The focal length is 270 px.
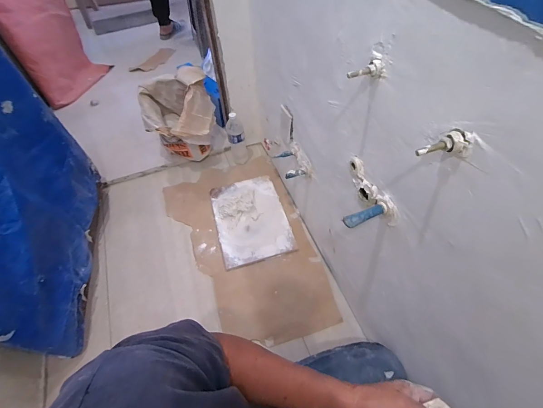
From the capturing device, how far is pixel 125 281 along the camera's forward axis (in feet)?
3.491

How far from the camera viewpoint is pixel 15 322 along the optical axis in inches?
25.85

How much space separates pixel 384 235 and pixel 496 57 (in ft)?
1.283

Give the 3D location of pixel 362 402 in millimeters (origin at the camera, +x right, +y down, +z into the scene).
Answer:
(125, 271, 372)

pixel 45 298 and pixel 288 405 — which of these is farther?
pixel 45 298

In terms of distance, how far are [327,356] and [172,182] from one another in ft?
3.286

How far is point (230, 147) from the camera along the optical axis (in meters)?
1.359

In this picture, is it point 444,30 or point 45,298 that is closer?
point 444,30

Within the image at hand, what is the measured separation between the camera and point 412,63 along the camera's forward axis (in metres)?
0.400

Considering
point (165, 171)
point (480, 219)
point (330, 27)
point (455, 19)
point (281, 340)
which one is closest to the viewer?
point (455, 19)

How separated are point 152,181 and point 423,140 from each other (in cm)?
120.1

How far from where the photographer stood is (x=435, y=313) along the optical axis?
545mm

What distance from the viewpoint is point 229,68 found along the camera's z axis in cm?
108.0

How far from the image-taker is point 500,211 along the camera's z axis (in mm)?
344

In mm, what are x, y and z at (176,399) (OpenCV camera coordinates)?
(-80, 164, 228)

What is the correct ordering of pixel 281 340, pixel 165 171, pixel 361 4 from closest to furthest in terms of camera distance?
pixel 361 4
pixel 281 340
pixel 165 171

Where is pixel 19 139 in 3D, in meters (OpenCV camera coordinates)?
(-0.744, -0.191, 0.803)

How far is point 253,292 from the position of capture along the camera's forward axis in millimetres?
959

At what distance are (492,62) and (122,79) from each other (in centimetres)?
200.4

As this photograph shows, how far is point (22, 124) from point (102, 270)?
0.572 meters

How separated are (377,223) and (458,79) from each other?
13.79 inches

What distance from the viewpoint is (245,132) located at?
132.7 cm

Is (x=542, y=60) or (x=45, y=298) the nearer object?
(x=542, y=60)
